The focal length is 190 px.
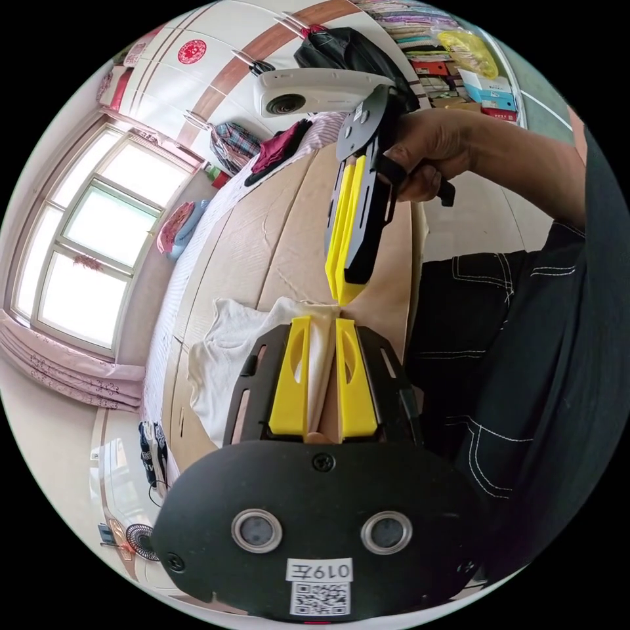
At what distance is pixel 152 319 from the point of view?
1.843 metres

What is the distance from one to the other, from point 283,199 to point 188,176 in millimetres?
3294

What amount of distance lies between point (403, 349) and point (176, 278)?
1.977 metres

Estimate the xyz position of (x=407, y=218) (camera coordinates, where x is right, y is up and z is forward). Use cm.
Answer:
(13.2, 14.8, 23.0)

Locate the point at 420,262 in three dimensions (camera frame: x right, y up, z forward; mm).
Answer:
(131, 73, 210)

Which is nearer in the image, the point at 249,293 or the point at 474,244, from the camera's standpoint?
the point at 249,293

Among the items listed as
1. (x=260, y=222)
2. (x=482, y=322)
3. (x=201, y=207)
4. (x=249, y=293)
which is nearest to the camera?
(x=482, y=322)

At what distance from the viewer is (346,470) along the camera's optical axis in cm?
4.4

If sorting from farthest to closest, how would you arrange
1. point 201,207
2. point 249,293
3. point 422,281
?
point 201,207 → point 249,293 → point 422,281

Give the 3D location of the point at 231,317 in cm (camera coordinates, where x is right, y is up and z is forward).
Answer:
(-19.6, 0.5, 39.7)

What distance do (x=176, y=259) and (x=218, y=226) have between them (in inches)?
62.86

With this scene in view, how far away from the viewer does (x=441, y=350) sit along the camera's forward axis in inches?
8.17

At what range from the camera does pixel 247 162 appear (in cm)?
165.1

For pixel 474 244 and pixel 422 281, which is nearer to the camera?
pixel 422 281

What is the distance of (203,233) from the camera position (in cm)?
127.0

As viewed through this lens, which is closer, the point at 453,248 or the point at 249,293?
the point at 249,293

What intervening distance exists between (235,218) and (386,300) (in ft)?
2.615

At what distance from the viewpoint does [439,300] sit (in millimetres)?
214

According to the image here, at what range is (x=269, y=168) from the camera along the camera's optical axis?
0.667 meters

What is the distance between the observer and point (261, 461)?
4.6 centimetres

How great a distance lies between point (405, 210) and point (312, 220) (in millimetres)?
190

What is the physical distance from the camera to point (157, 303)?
1.885 meters

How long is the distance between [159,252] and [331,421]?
9.378 feet
